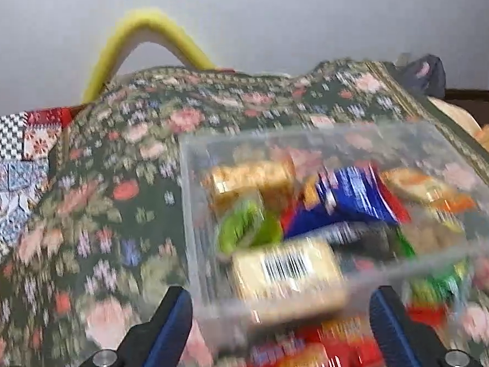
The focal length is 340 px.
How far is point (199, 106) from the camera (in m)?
0.438
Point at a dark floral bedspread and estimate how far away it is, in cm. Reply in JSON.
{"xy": [97, 255], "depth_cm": 26.5}
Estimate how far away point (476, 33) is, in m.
1.563
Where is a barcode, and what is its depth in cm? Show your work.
Pixel: (280, 267)
Edge pixels: (264, 268), (307, 265)
Apparent span = √((307 − 264)² + (268 − 265)²) = 43 px
Physical span ≈ 3.0 cm
Depth = focal length × physical span / apparent span = 340 × 3.0 / 43 = 23.7 cm
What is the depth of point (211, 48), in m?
1.267
